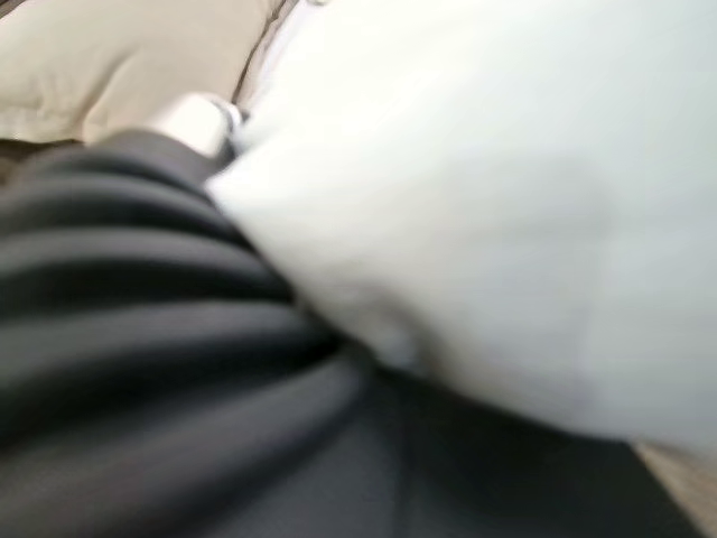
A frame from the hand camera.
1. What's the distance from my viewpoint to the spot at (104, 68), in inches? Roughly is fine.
Depth: 16 inches.
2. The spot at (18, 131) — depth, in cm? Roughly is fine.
43 centimetres or so.
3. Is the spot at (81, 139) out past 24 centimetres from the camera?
Yep.
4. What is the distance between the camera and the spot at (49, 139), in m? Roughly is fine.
0.44 metres, roughly.
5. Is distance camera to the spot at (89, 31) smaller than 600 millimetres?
Yep.
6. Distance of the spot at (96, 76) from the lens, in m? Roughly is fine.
It's 0.42 metres away.
